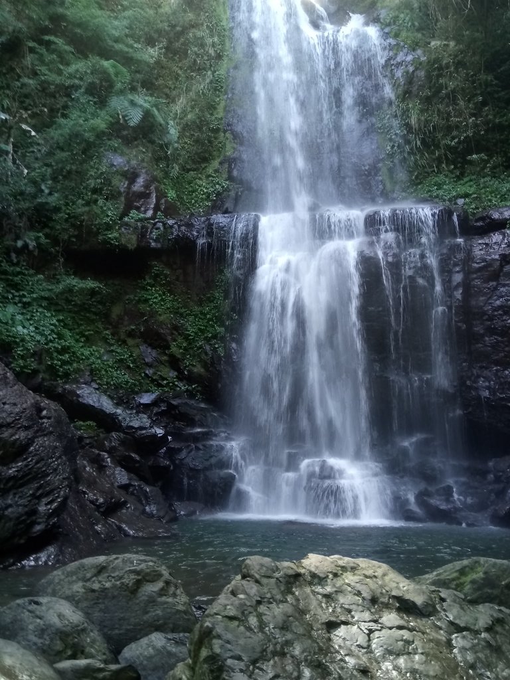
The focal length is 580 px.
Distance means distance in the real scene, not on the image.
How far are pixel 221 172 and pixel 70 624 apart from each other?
1592 cm

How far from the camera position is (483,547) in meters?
8.26

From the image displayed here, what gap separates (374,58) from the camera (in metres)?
19.8

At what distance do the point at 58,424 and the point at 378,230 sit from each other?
902 centimetres

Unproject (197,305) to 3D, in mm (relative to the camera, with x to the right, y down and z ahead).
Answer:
(-1500, -893, 15227)

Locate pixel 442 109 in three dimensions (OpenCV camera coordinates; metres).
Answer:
(5.68, -6.96, 17.64)

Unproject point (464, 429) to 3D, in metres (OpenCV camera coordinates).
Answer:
(4.53, 1.93, 12.62)

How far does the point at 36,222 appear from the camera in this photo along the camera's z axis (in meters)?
13.9

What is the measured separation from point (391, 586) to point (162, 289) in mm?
12149

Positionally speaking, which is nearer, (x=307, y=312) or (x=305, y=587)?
(x=305, y=587)

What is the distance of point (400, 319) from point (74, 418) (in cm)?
743

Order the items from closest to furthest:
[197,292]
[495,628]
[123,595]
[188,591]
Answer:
1. [495,628]
2. [123,595]
3. [188,591]
4. [197,292]

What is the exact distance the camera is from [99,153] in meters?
15.3

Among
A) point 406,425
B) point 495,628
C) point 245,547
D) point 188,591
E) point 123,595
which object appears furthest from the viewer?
point 406,425

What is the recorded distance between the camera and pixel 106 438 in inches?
434

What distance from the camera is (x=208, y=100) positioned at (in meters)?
19.5

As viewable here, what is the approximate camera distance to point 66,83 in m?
15.9

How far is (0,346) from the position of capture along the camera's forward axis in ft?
35.4

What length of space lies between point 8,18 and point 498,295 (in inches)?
551

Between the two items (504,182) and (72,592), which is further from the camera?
(504,182)

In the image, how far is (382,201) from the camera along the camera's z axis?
57.5ft

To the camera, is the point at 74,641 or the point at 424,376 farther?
the point at 424,376

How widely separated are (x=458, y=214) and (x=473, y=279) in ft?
6.03
